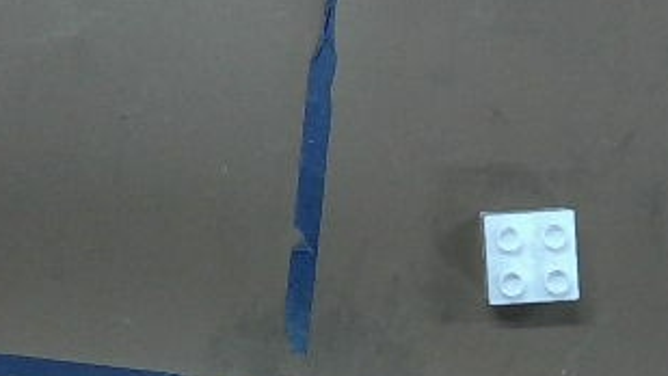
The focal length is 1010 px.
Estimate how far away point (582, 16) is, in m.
0.366
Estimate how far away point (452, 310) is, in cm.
37.2
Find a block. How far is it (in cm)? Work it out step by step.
Location: (530, 247)
Edge pixels: (485, 259), (576, 253)
Size in pixels = sqrt((576 - 485)**2 + (259 - 253)**2) = 91 px
Real size ~ 3.2 cm
Distance = focal length * real size / size in pixels = 1010 * 3.2 / 91 = 35.5 cm
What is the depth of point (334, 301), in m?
0.374
